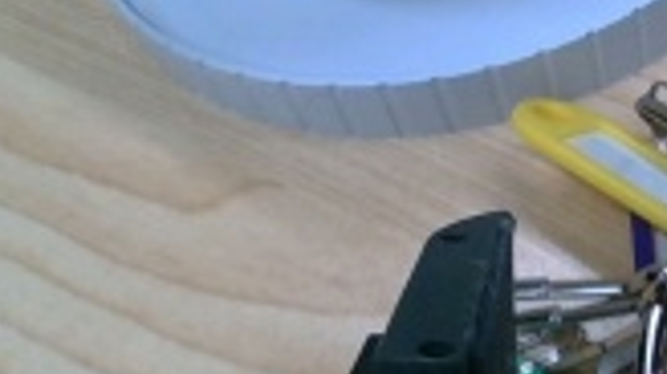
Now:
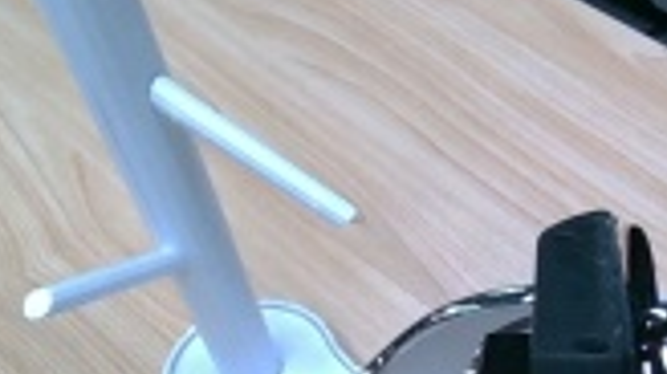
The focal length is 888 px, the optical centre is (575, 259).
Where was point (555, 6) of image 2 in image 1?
out of view
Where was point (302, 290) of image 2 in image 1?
out of view
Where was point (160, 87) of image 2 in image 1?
out of view
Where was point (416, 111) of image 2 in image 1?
out of view
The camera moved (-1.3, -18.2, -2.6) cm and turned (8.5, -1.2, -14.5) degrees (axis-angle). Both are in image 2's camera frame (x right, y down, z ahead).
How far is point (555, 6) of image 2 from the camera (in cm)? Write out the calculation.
In image 1: out of view, so can't triangulate
Depth by eye ≈ 45.4 cm
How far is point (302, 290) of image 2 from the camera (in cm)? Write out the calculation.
In image 1: out of view, so can't triangulate
Depth by eye ≈ 33.9 cm
